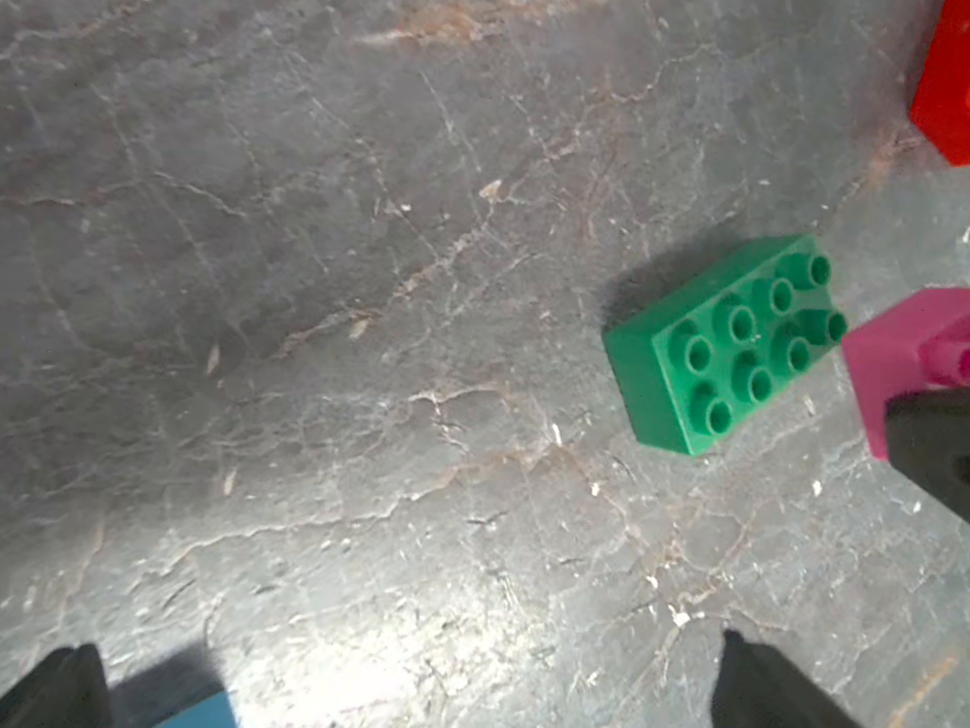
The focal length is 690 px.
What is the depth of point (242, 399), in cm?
14.6
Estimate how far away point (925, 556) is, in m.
0.240
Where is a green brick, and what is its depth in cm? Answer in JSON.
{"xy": [714, 350], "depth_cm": 17.3}
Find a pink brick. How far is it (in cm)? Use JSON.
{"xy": [955, 337], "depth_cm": 16.4}
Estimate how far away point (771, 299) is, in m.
0.183
